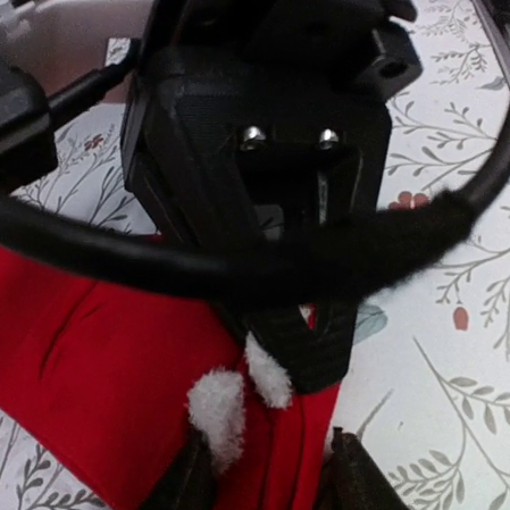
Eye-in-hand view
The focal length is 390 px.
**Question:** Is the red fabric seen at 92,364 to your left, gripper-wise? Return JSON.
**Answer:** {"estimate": true}

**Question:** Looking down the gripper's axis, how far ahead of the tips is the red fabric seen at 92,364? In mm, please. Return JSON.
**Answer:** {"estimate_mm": 28}

